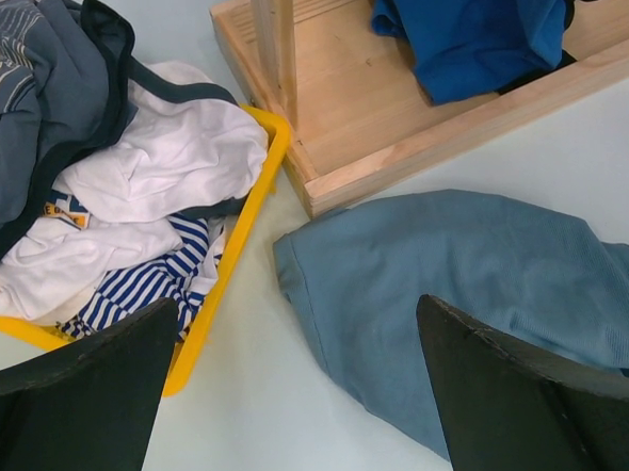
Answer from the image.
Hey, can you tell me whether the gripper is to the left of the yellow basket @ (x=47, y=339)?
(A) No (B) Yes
(A) No
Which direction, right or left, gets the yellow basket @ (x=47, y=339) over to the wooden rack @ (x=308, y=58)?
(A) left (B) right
(B) right
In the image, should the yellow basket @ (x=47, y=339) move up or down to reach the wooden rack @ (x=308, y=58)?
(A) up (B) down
(A) up
